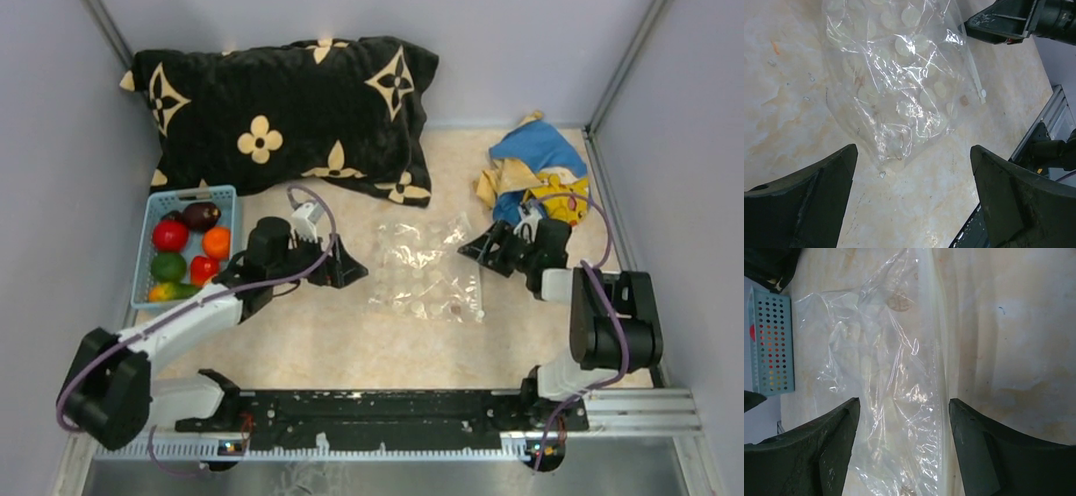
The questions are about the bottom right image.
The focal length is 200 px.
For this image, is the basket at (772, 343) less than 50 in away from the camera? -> Yes
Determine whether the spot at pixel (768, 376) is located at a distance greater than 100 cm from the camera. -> No
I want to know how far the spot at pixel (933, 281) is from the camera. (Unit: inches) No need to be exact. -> 7 in
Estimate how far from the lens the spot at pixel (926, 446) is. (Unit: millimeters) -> 191 mm
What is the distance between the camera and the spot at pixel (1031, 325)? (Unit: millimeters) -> 120 mm
